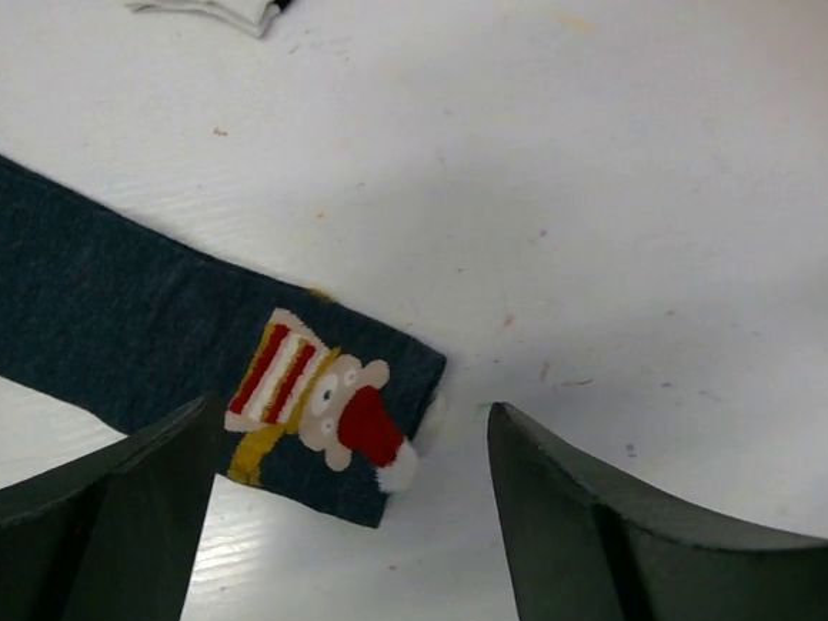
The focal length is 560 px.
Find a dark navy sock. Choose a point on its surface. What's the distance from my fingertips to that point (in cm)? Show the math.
Where the fingertips would meet: at (353, 412), depth ≈ 14.9 cm
Dark navy sock: at (53, 293), depth ≈ 22.6 cm
Forward = object depth - fingertip depth = 22.6 - 14.9 = 7.7 cm
Right of the fingertips ≈ -12.6 cm
Down from the fingertips ≈ -3.9 cm
Straight-line distance = √(forward² + right² + down²) = √(7.7² + (-12.6)² + (-3.9)²) = 15.3 cm
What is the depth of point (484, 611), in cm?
24.2
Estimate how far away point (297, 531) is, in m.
0.238
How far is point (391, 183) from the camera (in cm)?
24.2
